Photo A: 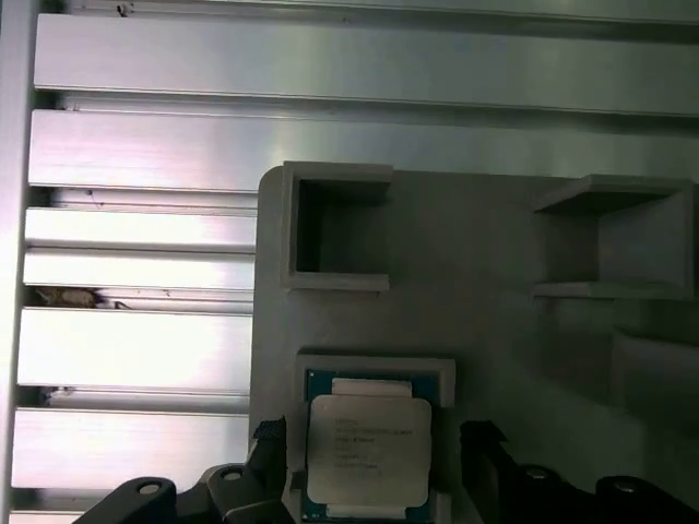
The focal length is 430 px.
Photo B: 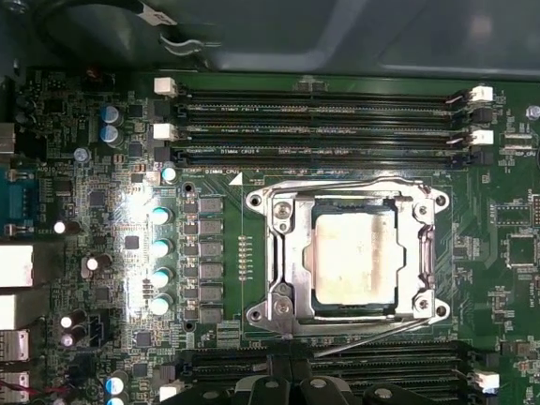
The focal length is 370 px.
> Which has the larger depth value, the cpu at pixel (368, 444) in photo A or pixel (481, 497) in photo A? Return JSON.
{"estimate": "cpu at pixel (368, 444) in photo A"}
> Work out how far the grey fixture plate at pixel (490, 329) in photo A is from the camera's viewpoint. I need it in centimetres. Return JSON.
{"estimate_cm": 16.8}
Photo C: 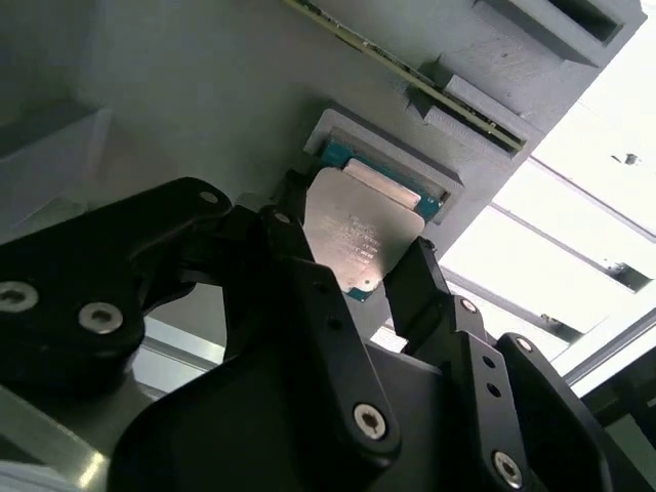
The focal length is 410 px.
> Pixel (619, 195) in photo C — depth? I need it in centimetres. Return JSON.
{"estimate_cm": 16.5}
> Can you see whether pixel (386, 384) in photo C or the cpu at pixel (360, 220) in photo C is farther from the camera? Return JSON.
{"estimate": "cpu at pixel (360, 220) in photo C"}
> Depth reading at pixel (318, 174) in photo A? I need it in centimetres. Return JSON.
{"estimate_cm": 13.2}
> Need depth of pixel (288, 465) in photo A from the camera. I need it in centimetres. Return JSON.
{"estimate_cm": 15.3}
